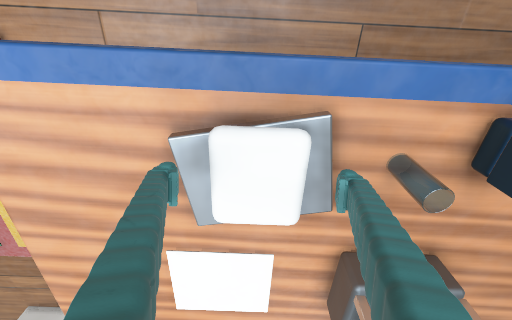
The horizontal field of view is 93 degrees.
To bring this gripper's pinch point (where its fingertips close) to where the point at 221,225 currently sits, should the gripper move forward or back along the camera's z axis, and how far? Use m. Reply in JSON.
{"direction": "forward", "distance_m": 0.119}

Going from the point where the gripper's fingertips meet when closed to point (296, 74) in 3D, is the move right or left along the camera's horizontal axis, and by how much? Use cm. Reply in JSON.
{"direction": "right", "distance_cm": 4.9}

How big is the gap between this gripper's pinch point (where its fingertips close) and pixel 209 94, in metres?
0.132

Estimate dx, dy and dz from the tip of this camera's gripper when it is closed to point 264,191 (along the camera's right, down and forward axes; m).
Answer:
(0.009, 0.012, 0.018)

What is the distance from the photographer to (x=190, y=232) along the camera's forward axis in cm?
42.8

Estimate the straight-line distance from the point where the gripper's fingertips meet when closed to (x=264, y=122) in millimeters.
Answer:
81

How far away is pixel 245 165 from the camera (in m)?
0.301

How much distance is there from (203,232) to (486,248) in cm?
51.4

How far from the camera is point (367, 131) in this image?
33.7cm

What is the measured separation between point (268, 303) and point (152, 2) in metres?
1.047

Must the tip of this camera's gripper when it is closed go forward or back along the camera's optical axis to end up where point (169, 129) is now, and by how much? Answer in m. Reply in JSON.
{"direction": "forward", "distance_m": 0.036}

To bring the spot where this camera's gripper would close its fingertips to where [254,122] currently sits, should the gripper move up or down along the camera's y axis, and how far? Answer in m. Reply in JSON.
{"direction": "up", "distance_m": 0.080}

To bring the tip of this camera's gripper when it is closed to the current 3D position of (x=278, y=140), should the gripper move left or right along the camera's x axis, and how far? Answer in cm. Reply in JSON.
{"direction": "right", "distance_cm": 2.5}

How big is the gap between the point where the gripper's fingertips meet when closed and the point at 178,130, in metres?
0.137

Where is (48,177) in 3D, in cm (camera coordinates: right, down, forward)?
(-32.3, 2.7, 37.7)

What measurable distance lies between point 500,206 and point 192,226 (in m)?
0.513

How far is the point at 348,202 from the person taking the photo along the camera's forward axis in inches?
9.88

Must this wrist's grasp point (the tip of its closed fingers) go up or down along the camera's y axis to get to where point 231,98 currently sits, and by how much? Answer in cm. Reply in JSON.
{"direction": "up", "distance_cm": 11.1}

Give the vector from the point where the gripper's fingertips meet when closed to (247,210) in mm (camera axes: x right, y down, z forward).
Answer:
(-14, 40, 33)

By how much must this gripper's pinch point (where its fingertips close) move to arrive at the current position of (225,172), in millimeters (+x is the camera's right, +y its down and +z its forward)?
(-41, -14, 4)
